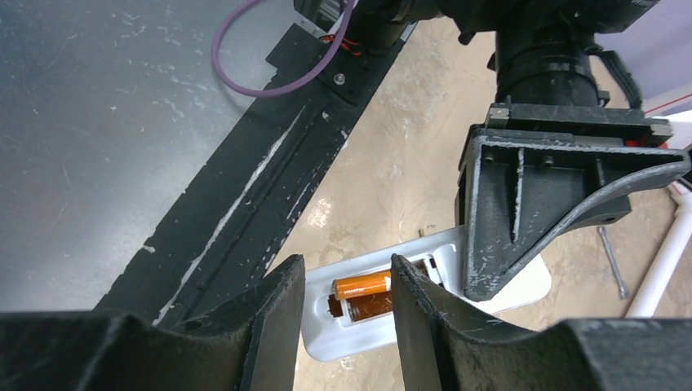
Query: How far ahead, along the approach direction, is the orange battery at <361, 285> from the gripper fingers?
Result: Approximately 0.4 inches.
